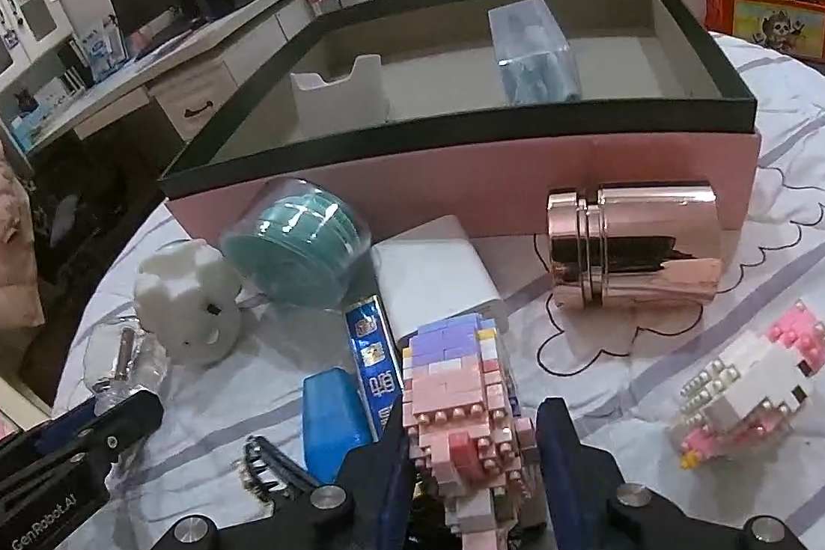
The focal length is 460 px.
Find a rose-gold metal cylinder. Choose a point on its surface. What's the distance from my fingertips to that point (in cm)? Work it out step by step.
Where the fingertips would meet: pixel (480, 423), depth ≈ 12.9 cm
Rose-gold metal cylinder: pixel (644, 244), depth ≈ 13.2 cm
Ahead = object depth - fingertip depth = 13.2 - 12.9 = 0.3 cm
Right of the fingertips ≈ 5.0 cm
Down from the fingertips ≈ -5.2 cm
Distance = √(ahead² + right² + down²) = √(0.3² + 5.0² + (-5.2)²) = 7.2 cm
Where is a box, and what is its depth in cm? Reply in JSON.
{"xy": [790, 28], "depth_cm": 76.1}
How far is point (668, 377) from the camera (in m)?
0.137
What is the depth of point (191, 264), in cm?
16.5
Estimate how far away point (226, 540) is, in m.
0.066
